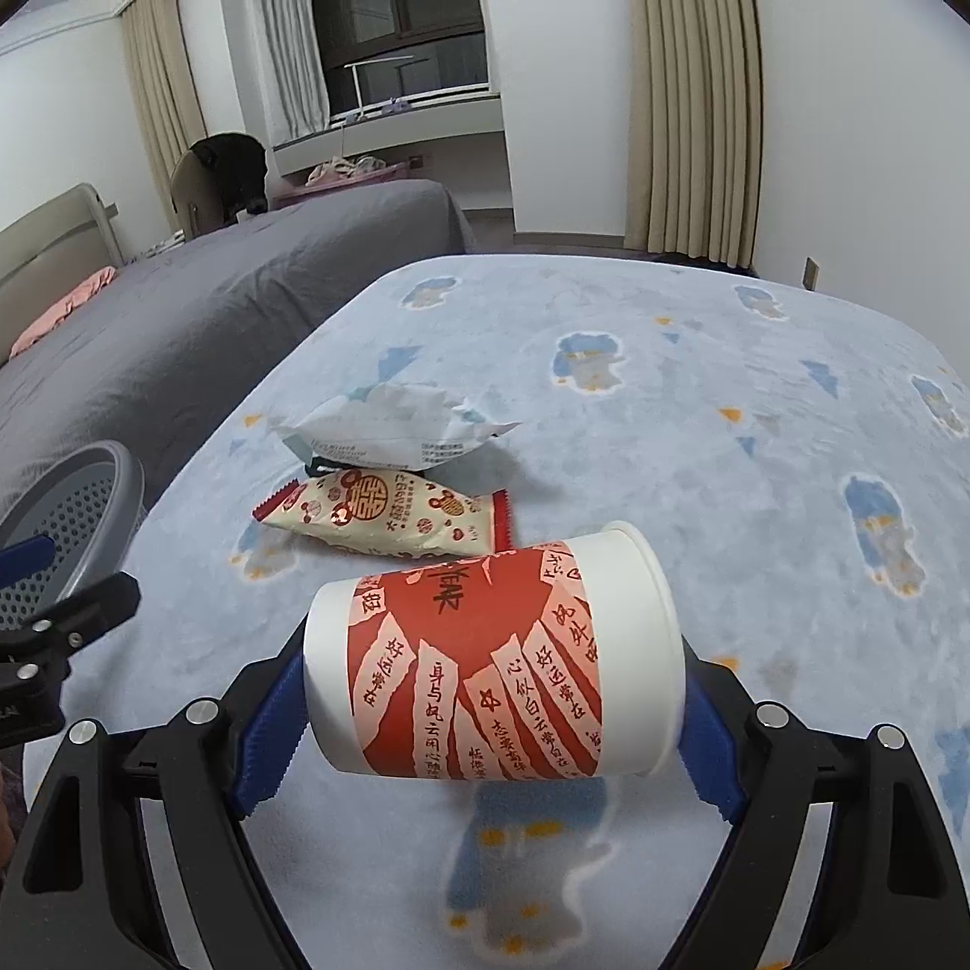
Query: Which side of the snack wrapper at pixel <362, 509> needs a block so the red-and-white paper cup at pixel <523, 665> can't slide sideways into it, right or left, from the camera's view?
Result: Right
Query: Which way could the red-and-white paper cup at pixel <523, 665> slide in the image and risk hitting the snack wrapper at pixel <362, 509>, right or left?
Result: Left
